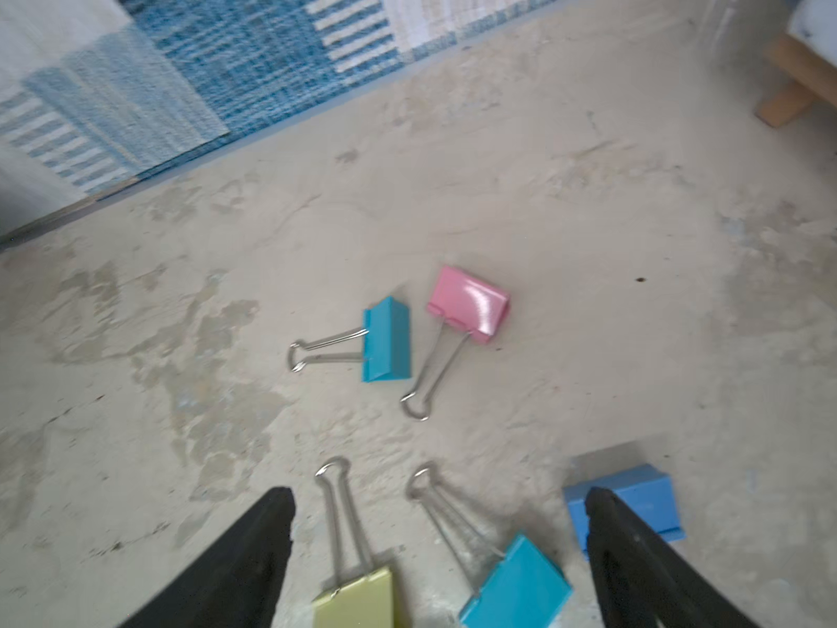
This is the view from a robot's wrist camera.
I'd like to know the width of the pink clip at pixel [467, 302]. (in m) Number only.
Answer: 0.034
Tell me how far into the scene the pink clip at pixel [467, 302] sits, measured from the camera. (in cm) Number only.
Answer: 23.5
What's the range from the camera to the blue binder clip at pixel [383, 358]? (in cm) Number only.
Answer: 23.4
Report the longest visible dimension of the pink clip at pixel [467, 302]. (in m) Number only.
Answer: 0.051
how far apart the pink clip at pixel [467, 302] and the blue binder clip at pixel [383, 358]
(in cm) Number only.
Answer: 6.6
